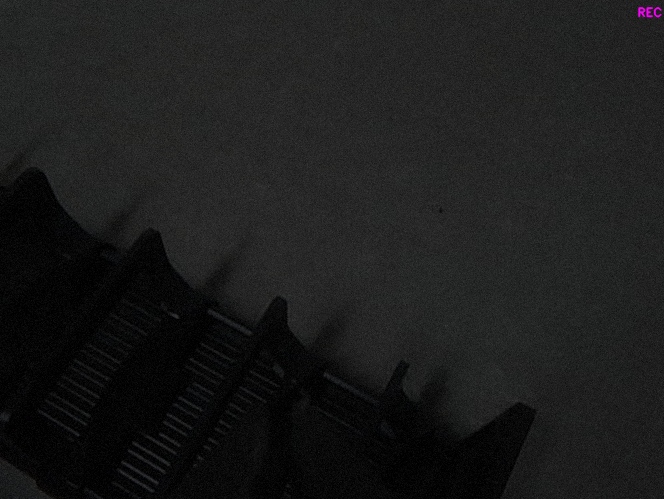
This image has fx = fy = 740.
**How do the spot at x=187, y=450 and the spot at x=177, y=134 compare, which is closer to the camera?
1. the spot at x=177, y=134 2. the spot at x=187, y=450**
2

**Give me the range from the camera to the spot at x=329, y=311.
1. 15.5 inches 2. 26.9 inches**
1

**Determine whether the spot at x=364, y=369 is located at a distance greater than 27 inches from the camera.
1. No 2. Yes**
1

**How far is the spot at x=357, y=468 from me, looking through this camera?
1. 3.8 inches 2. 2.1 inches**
1

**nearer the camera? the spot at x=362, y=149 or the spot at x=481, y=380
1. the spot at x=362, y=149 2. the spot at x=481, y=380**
2

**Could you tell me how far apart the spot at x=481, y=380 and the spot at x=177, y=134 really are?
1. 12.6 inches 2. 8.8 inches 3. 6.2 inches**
2

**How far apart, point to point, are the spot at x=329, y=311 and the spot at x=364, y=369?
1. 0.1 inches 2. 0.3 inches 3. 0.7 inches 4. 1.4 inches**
4

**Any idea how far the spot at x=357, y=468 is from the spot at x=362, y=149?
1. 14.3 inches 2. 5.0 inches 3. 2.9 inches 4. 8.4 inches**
1

